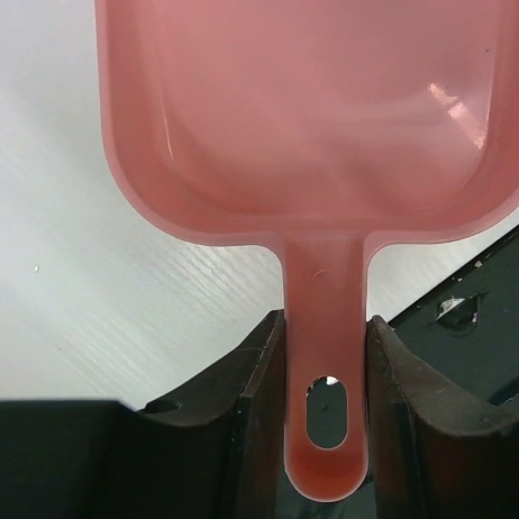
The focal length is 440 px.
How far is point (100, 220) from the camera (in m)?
0.191
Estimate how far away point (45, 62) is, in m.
0.169
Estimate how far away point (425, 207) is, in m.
0.157
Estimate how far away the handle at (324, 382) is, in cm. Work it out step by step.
Real size ≈ 8.0 cm
Opposite edges: (323, 237), (325, 501)
Apparent size = √((325 − 323)² + (501 − 237)²) = 264 px
Distance from the camera = focal length × real size / apparent size = 440 × 8.0 / 264 = 13.3 cm
